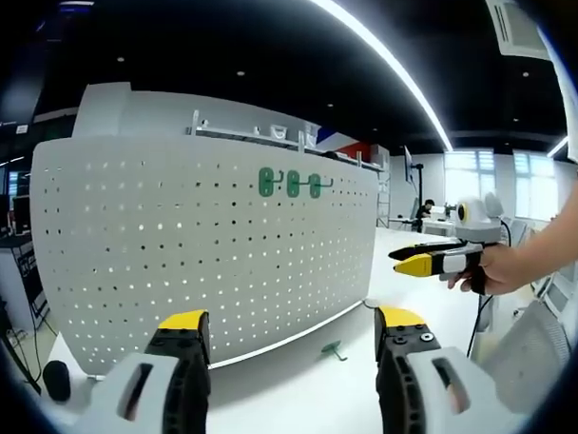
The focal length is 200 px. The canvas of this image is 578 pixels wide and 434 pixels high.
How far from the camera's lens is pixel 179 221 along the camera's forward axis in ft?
0.748

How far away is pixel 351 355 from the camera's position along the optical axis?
30.8 cm

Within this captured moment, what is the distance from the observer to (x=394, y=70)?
1.696 meters

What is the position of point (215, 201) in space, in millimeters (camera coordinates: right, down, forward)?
(-98, -21, 255)

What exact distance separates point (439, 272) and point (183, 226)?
328 mm

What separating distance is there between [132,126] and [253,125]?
6.043 feet

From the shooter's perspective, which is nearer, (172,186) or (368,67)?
(172,186)

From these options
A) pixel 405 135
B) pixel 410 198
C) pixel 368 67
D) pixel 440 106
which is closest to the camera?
pixel 368 67

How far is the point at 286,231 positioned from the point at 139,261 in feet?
0.756

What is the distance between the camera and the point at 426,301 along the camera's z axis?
0.473 m

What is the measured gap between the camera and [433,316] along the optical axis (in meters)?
0.388

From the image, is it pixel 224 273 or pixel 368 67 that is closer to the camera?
pixel 224 273

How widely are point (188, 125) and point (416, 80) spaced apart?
11.186 ft

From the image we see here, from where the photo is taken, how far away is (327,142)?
13.415 ft

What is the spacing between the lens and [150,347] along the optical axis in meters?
0.054

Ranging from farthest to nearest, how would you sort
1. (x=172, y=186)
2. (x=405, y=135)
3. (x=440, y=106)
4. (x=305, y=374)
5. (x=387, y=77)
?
(x=405, y=135) → (x=440, y=106) → (x=387, y=77) → (x=305, y=374) → (x=172, y=186)

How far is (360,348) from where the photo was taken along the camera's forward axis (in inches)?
12.78

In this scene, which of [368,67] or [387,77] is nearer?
[368,67]

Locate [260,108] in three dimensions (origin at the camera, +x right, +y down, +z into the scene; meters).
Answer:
(-0.479, -1.792, 2.951)

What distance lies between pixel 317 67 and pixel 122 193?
279.0 centimetres

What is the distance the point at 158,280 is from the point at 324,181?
325 millimetres

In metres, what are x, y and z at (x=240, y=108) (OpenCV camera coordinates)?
(-0.746, -1.675, 2.746)

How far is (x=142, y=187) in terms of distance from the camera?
0.638 feet
